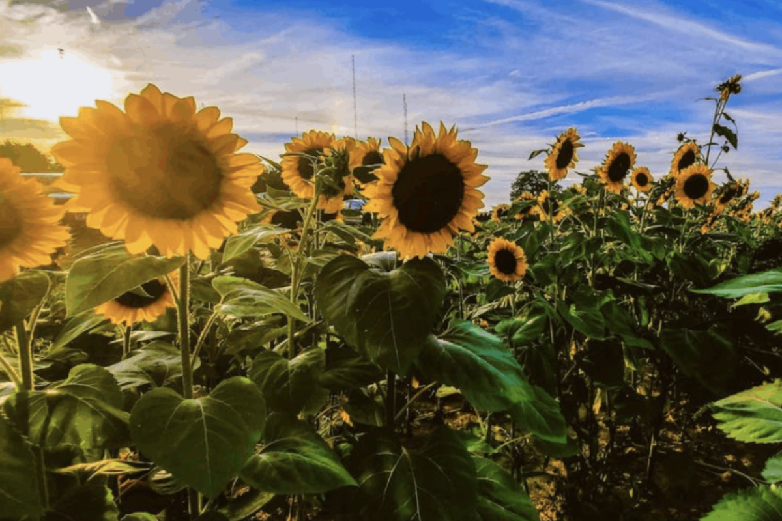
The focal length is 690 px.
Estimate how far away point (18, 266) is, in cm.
67.0
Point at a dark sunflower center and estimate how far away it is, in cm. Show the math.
Position in the image: (164, 172)
Edges: (106, 157), (219, 187)
Size in pixels = sqrt((219 - 106)^2 + (187 - 157)^2) = 117 px
Actual size: about 11.8 cm
Depth = focal length * actual size / size in pixels = 690 * 11.8 / 117 = 69.6 cm
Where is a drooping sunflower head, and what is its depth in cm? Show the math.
Position in the image: (158, 173)
Edges: (55, 145), (259, 206)
Size in pixels = sqrt((259 - 55)^2 + (206 - 145)^2) = 213 px
Actual size: about 21.2 cm
Depth = focal length * actual size / size in pixels = 690 * 21.2 / 213 = 68.7 cm
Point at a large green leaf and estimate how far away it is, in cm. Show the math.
Position in the image: (491, 378)
Edges: (430, 336), (566, 431)
Size in pixels = sqrt((566 - 430)^2 + (431 - 336)^2) = 166 px
Actual size: about 19.4 cm
Depth = focal length * actual size / size in pixels = 690 * 19.4 / 166 = 80.6 cm
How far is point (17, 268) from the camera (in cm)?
66.6
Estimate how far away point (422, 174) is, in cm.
93.6
